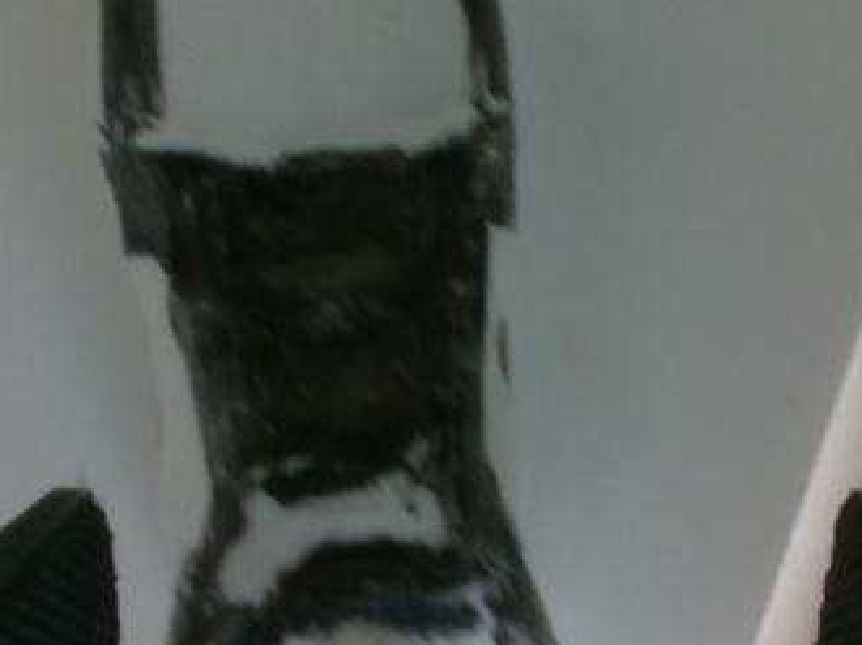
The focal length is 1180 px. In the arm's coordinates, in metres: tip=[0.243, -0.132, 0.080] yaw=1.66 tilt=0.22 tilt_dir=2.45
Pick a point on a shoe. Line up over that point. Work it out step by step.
Shoe: at (319, 288)
Going straight down, the gripper lands at: (451, 552)
Gap right in the image ≈ -0.013 m
Gap up in the image ≈ 0.026 m
Image right, in the arm's axes = (cos(yaw), sin(yaw)) = (cos(1.66), sin(1.66)) = (-0.089, 0.996)
Image up, in the arm's axes = (-sin(yaw), cos(yaw)) = (-0.996, -0.089)
Move = gap right × image right + gap up × image up = -0.013 × (-0.089, 0.996) + 0.026 × (-0.996, -0.089) = (-0.025, -0.015) m
Goal = tip + move = (0.243, -0.132) + (-0.025, -0.015) = (0.218, -0.147) m
Distance to move = √((-0.025)² + (-0.015)²) = 0.029 m
Lined up to begin with (within 0.02 m)? 0.029 ≥ 0.02, so no
